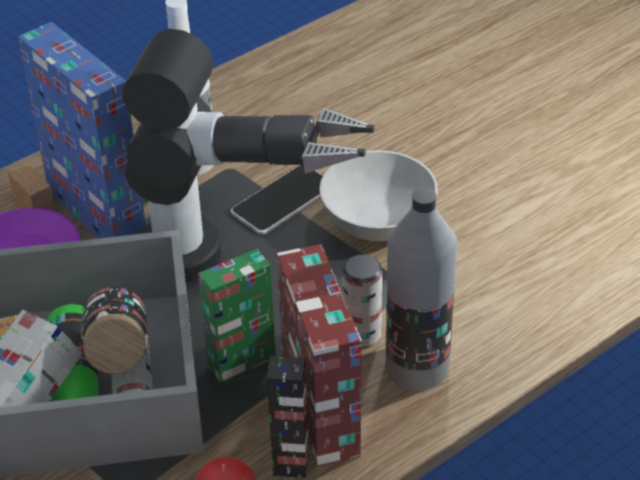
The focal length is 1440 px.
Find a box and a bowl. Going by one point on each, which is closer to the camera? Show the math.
Box: at (238, 315), depth ≈ 189.2 cm
Bowl: at (373, 192), depth ≈ 222.4 cm
Depths: 189.2 < 222.4
Closer to the camera: box
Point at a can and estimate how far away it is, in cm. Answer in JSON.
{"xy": [364, 296], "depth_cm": 192.9}
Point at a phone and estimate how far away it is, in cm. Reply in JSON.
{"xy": [279, 200], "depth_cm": 221.8}
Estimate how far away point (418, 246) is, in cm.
177.9
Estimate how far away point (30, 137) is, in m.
3.632
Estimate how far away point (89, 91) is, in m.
1.955
